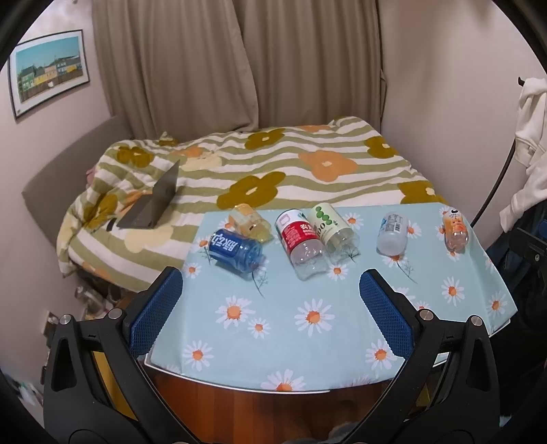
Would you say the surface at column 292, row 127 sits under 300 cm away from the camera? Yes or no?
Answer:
Yes.
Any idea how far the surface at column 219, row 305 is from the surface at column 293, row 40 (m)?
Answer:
1.593 m.
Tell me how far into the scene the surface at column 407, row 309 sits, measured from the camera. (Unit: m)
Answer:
0.069 m.
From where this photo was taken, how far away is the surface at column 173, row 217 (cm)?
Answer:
84.0 cm.
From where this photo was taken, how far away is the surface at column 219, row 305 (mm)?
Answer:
337 mm.
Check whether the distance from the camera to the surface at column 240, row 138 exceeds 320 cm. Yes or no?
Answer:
No.
